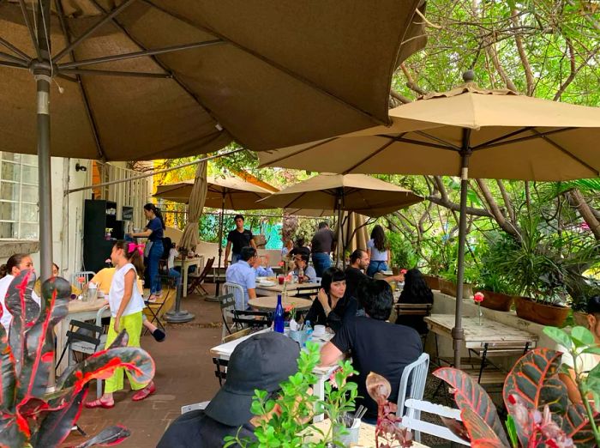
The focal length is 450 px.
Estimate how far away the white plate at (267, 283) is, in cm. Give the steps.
Opposite edges: (257, 282), (276, 283)
True span ≈ 31.2 cm
Span in pixels = sqrt((276 - 257)^2 + (283 - 282)^2) = 19 px
Depth = focal length * true span / span in pixels = 450 * 31.2 / 19 = 738.9 cm
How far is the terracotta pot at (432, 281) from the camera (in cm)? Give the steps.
Opposite edges: (424, 279), (439, 279)
True span ≈ 22.3 cm
Span in pixels = 439 - 424 = 15 px
Depth = focal length * true span / span in pixels = 450 * 22.3 / 15 = 669.0 cm
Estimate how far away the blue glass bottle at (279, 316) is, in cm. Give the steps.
Opposite edges: (280, 294), (278, 332)
True span ≈ 33.6 cm
Span in pixels = sqrt((280 - 278)^2 + (332 - 294)^2) = 38 px
Depth = focal length * true span / span in pixels = 450 * 33.6 / 38 = 397.9 cm
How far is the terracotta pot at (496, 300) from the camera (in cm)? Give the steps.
Opposite edges: (479, 291), (512, 297)
True span ≈ 35.7 cm
Span in pixels = sqrt((512 - 479)^2 + (297 - 291)^2) = 34 px
Depth = focal length * true span / span in pixels = 450 * 35.7 / 34 = 472.5 cm
